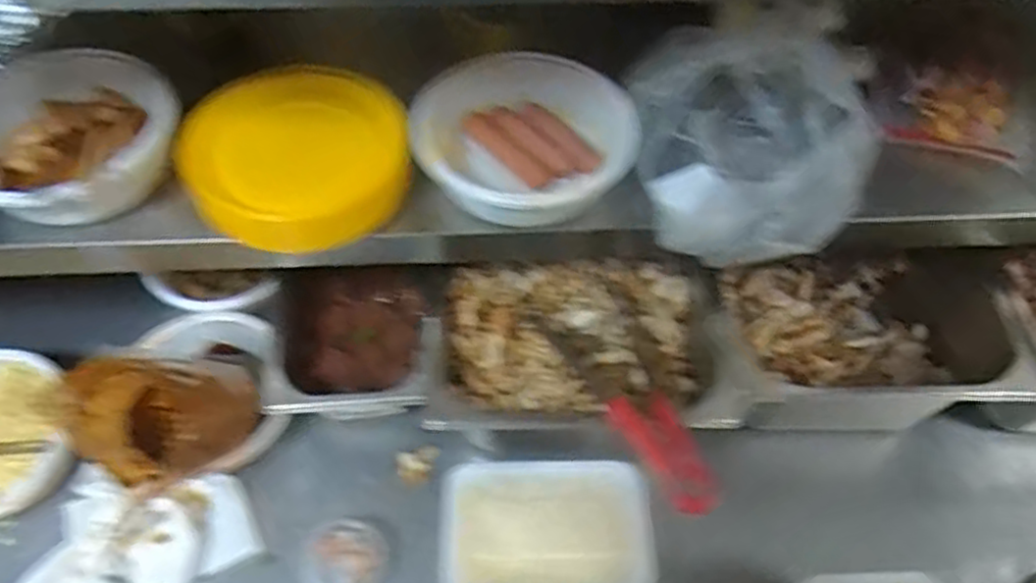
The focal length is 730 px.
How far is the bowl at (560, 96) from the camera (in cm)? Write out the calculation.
Edge pixels: (409, 139), (641, 139)
Physical size ≈ 18.9 cm
Size in the image = 641 - 409 = 232 px
Depth = focal length × physical size / size in the image = 730 × 18.9 / 232 = 59.5 cm
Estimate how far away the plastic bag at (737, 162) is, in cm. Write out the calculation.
Edge pixels: (641, 147), (880, 147)
Physical size ≈ 18.2 cm
Size in the image = 880 - 641 = 239 px
Depth = focal length × physical size / size in the image = 730 × 18.2 / 239 = 55.6 cm
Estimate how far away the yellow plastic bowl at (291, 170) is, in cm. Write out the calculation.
Edge pixels: (174, 158), (412, 160)
Physical size ≈ 19.1 cm
Size in the image = √((412 - 174)² + (160 - 158)²) = 238 px
Depth = focal length × physical size / size in the image = 730 × 19.1 / 238 = 58.6 cm
